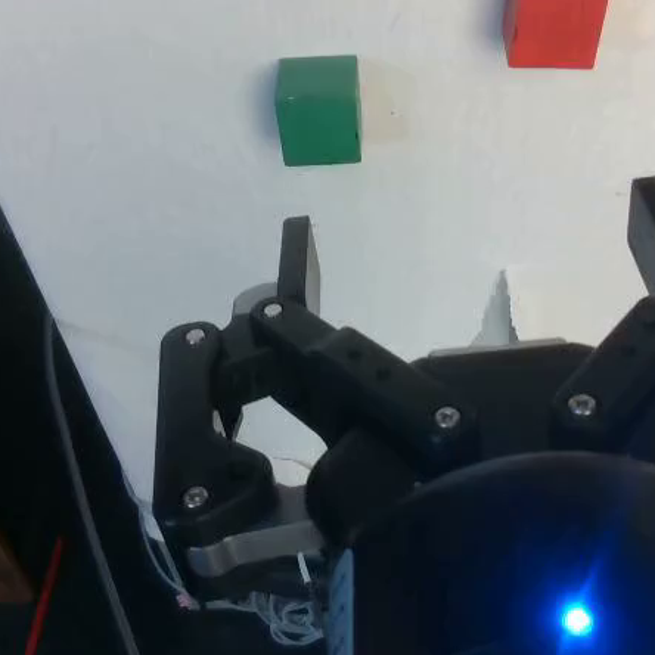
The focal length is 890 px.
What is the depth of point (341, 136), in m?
0.56
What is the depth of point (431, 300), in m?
0.72
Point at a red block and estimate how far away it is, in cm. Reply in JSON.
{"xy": [555, 9], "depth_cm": 49.3}
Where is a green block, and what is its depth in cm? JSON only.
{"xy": [319, 89], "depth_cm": 54.2}
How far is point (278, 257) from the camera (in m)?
0.69
